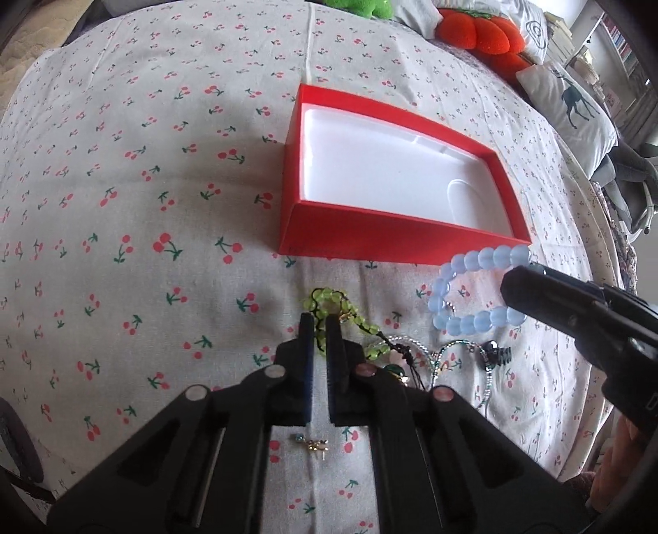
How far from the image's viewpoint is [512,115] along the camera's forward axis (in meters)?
0.323

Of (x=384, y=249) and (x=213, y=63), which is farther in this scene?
(x=213, y=63)

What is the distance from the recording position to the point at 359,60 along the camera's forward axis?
242mm

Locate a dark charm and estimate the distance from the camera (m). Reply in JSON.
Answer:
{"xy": [496, 353], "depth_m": 0.149}

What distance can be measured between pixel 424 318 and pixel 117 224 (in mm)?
208

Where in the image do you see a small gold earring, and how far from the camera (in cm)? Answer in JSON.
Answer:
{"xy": [315, 444], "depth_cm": 11.0}

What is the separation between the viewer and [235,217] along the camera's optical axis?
0.144m

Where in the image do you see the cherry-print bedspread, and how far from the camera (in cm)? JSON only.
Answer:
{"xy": [123, 185], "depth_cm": 12.9}

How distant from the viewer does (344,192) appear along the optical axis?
0.131 m

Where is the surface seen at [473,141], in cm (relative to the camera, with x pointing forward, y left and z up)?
(16.4, -12.8, 9.7)

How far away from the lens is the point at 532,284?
0.256ft

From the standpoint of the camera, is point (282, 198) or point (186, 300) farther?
point (282, 198)

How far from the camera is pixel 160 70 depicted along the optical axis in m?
0.173

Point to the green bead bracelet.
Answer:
(341, 314)

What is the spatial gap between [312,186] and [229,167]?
0.219 ft

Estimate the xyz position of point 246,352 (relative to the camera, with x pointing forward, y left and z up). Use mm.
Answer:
(120, 37, -48)

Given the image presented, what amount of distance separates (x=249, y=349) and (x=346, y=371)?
63 mm

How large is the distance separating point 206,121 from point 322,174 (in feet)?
0.375

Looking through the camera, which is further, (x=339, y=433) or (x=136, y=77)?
(x=136, y=77)

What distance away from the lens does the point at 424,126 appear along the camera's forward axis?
0.158m

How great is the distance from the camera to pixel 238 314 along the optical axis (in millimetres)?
125
